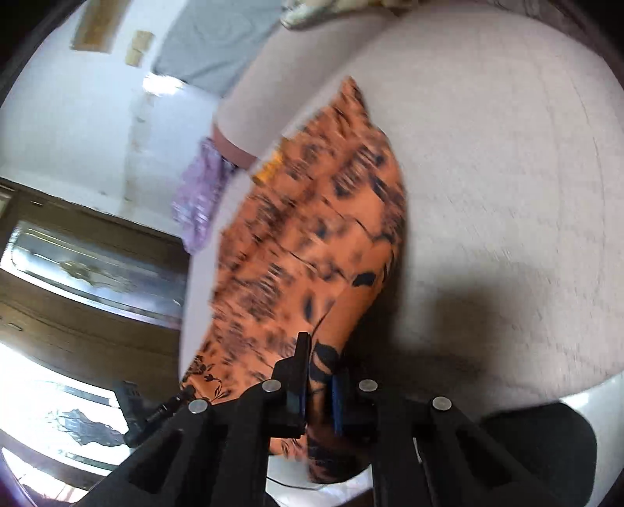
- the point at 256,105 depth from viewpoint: 56.3 centimeters
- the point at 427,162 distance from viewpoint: 17.4 centimeters
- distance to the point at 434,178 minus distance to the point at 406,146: -3.2 centimeters
